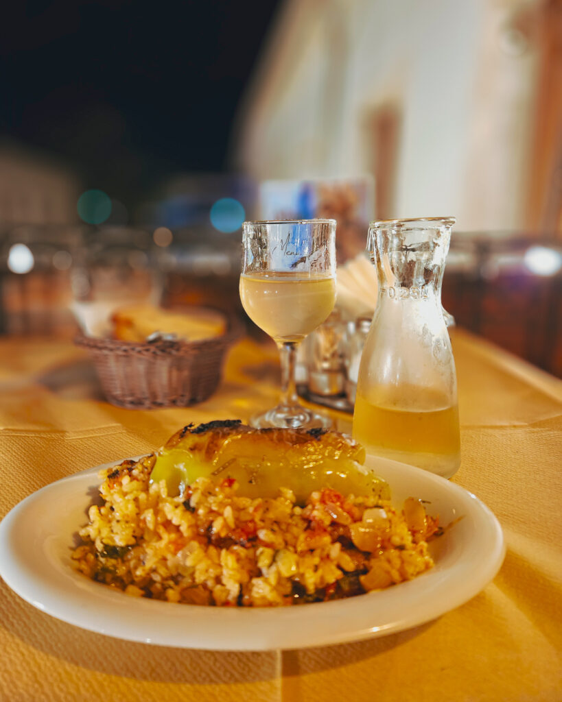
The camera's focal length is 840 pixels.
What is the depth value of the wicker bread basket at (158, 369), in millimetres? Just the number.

666

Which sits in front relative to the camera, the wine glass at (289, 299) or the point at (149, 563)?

point at (149, 563)

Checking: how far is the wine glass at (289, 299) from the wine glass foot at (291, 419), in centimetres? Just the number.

9.4

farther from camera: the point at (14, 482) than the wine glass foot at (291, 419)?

No

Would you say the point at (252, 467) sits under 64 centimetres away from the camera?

Yes

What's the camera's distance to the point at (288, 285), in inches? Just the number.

23.2

